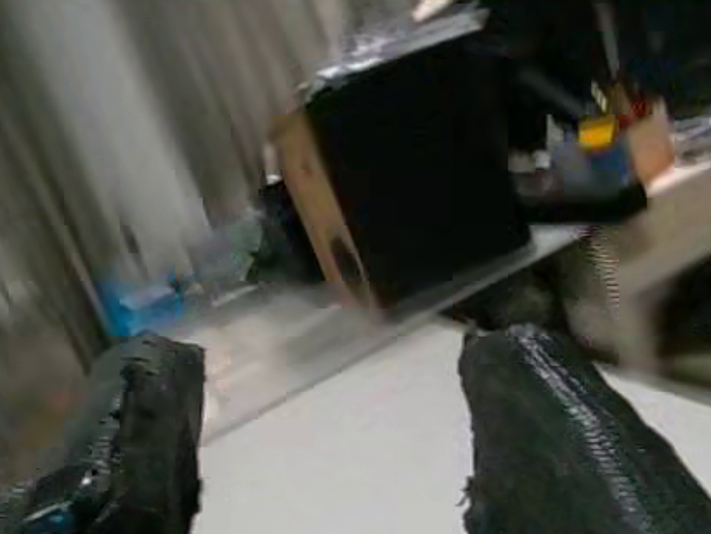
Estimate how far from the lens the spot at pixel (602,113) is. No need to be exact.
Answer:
1.11 meters
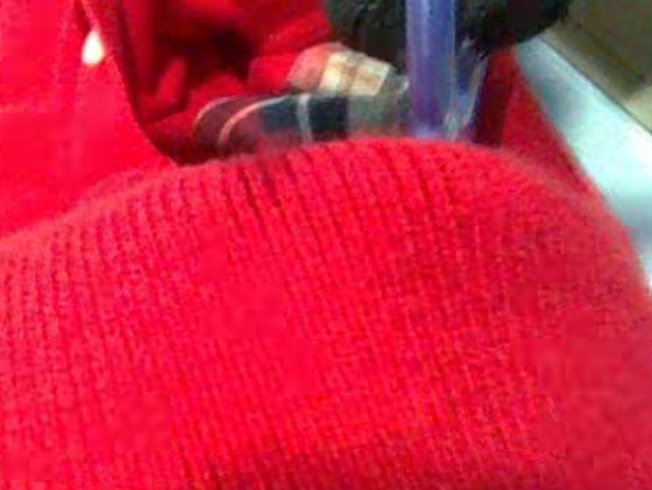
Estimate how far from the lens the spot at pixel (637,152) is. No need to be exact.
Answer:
0.20 meters
